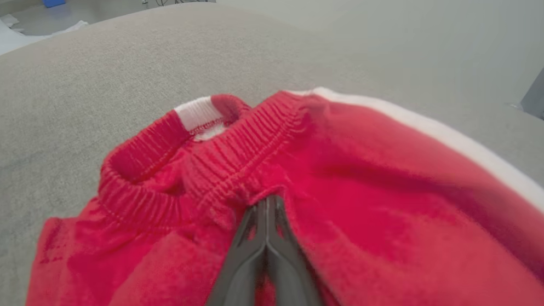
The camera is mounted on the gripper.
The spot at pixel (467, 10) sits 446 mm from the camera.
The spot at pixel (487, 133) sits 183 mm from the camera.
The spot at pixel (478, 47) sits 452 mm from the camera.
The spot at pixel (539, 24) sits 380 mm from the camera.
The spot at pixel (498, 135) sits 181 mm from the camera.
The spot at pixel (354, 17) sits 618 mm from the camera.
